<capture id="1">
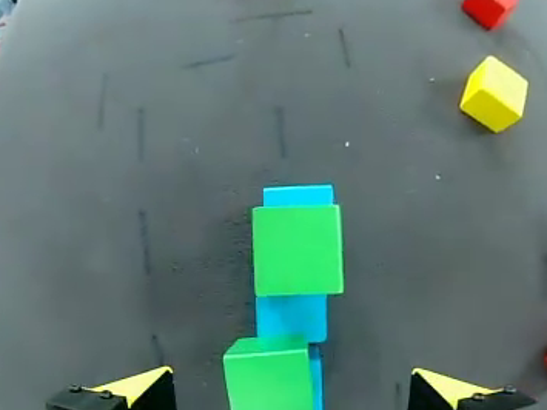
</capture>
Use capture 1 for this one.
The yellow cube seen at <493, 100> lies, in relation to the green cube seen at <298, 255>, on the right side of it in the image.
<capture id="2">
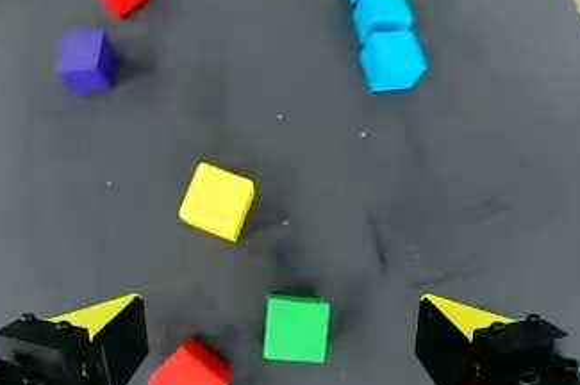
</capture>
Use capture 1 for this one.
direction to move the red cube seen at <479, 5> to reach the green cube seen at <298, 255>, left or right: left
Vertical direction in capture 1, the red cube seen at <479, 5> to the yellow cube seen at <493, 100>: down.
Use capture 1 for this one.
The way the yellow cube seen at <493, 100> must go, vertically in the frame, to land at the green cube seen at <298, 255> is down.
